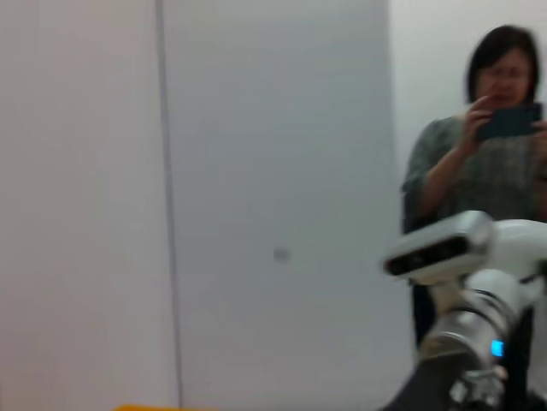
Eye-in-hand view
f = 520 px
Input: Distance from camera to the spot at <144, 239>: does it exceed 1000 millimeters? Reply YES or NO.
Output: NO
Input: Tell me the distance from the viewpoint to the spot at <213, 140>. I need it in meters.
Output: 0.915 meters
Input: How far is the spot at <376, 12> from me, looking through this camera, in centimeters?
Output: 85.5 centimeters
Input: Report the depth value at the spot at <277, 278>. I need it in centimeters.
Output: 89.1 centimeters
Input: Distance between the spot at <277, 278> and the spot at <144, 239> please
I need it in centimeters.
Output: 23.2 centimeters
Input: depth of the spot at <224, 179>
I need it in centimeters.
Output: 91.1 centimeters
